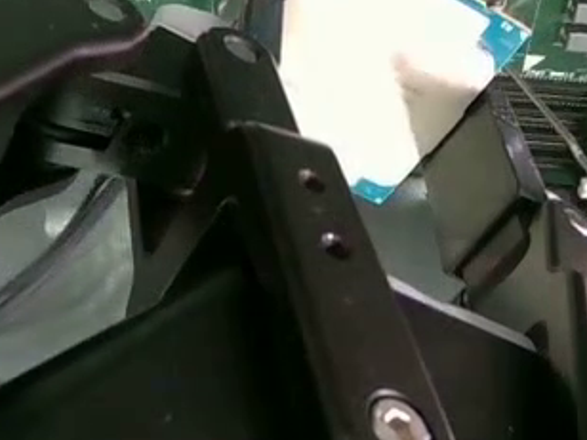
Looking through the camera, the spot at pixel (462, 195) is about 14.5 cm away.
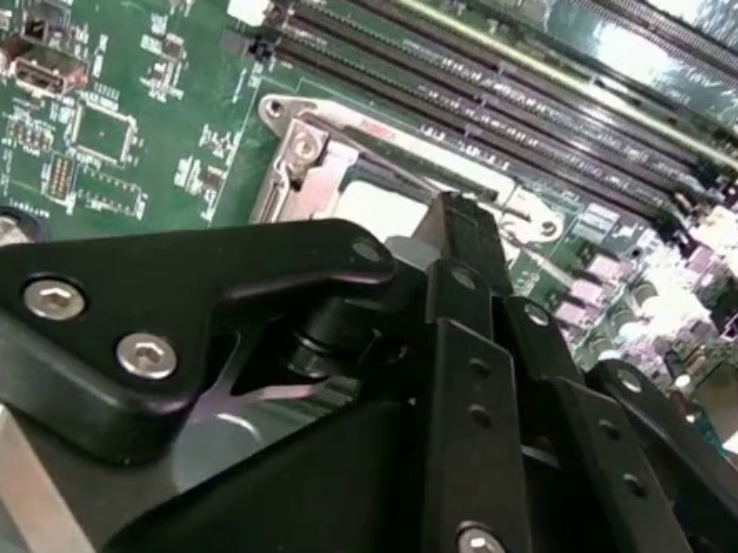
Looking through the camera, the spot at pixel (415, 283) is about 12.2 cm away.
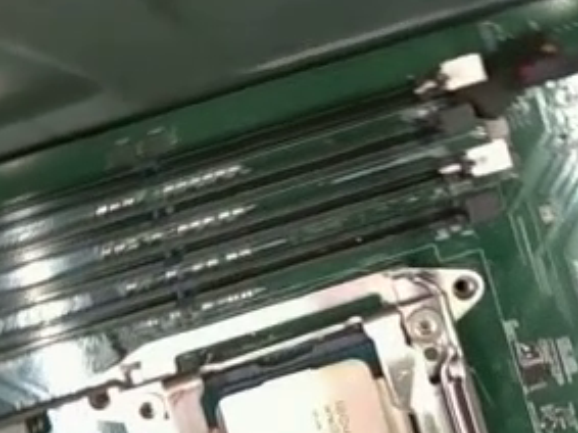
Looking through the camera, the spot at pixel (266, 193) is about 20.0 cm away.
